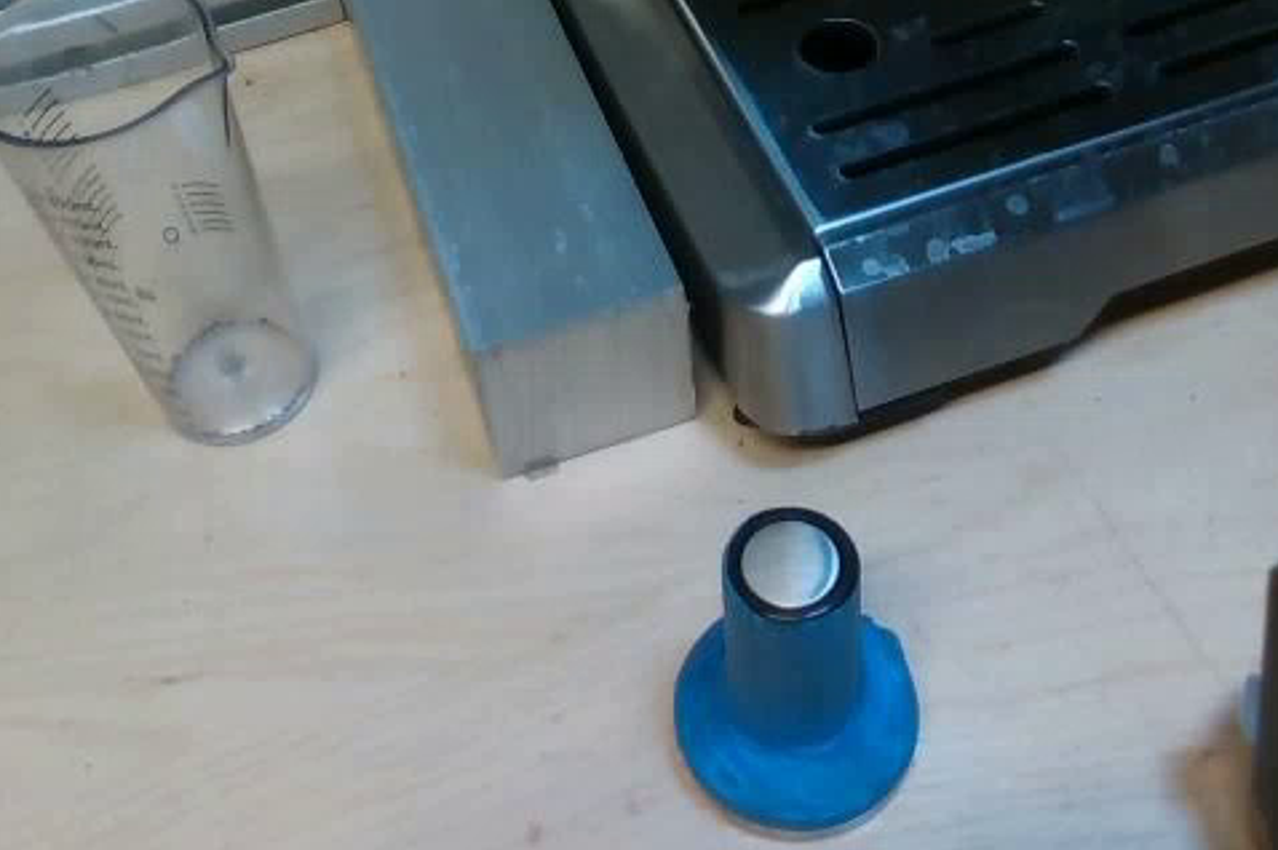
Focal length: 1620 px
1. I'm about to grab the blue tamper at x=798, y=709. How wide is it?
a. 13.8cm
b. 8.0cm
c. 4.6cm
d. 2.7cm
c
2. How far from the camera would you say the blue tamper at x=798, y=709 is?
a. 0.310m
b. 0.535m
a
